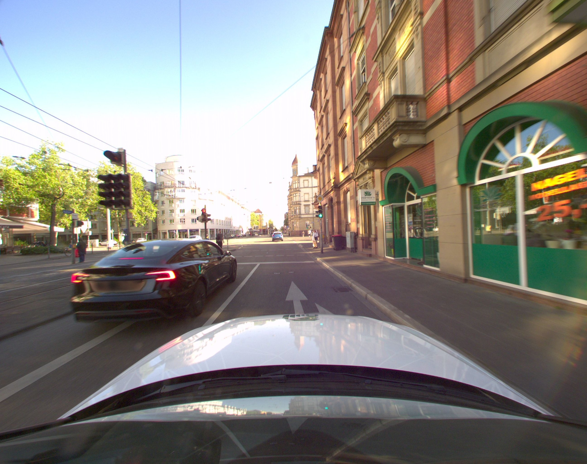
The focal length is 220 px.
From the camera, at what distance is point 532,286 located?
4.07 m

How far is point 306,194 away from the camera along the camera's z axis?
65164 mm

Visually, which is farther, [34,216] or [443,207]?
[34,216]

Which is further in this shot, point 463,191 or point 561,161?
point 463,191

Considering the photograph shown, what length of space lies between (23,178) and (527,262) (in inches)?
1425

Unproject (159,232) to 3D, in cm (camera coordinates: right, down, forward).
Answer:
(-4396, 57, 6989)

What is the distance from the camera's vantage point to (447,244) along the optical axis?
5941mm

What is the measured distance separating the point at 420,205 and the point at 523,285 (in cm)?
419

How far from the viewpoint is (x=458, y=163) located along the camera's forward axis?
521 centimetres

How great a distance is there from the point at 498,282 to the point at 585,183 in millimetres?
2292

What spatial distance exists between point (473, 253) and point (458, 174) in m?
1.91

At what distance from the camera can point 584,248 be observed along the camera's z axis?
363cm

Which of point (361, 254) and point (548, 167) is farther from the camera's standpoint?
point (361, 254)

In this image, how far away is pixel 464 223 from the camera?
17.9 ft

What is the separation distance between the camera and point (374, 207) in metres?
10.8

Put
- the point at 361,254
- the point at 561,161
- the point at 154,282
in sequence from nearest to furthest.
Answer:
the point at 154,282 < the point at 561,161 < the point at 361,254

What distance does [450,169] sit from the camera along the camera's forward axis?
225 inches

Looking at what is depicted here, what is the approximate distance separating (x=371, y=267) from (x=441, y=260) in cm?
257

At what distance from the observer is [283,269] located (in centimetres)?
905

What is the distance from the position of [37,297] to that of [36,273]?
22.4 feet

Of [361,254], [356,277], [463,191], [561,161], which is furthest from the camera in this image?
[361,254]

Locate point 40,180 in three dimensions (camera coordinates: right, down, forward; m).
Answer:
(-26.07, -5.04, 22.27)

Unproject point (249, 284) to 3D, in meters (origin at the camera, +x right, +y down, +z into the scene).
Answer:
(-1.46, 1.61, 6.66)
